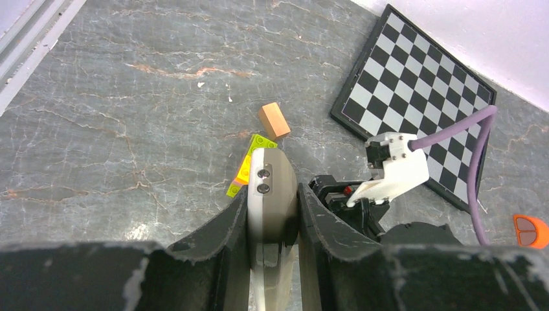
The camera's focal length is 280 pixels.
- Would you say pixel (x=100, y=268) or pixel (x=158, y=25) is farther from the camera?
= pixel (x=158, y=25)
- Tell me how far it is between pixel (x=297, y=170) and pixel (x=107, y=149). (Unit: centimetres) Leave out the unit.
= 25.2
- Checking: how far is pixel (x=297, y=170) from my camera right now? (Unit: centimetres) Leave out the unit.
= 42.0
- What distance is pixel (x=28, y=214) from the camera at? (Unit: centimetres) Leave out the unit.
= 29.8
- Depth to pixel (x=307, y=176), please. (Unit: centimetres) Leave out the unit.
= 42.3
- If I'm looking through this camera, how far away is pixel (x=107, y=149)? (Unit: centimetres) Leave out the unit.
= 34.2
